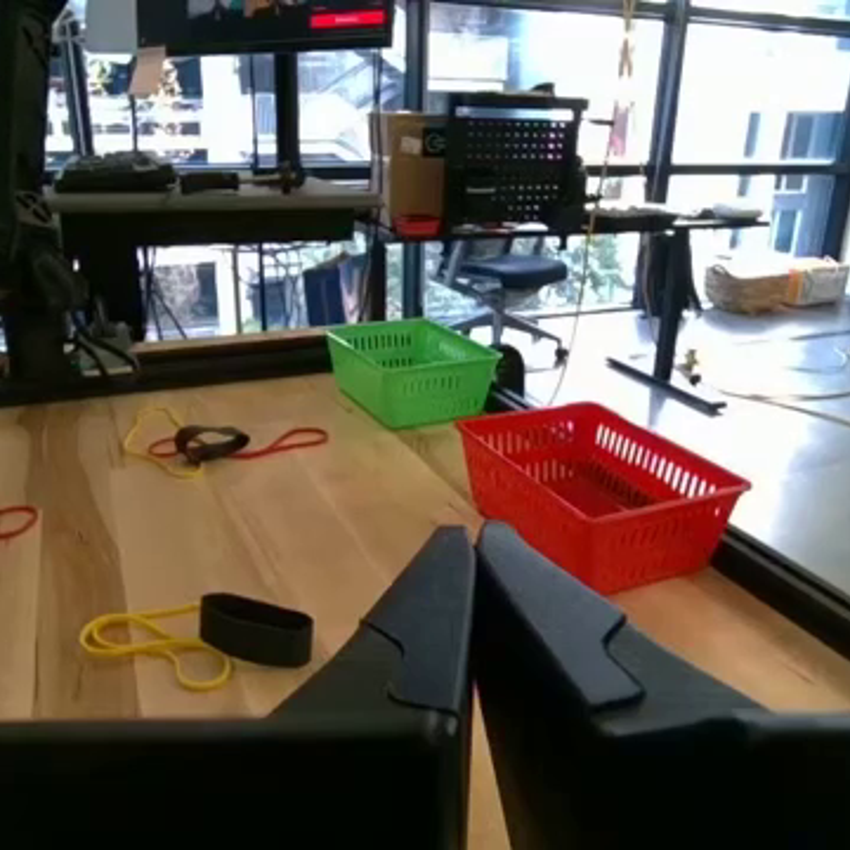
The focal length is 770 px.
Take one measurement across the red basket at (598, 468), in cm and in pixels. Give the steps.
Physical size ~ 16.9 cm
Edges: (458, 424), (709, 555)
Size in pixels = sqrt((709 - 458)**2 + (555 - 424)**2) = 283 px
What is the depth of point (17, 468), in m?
0.559
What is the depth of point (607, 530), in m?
0.382
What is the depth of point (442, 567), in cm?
8.6
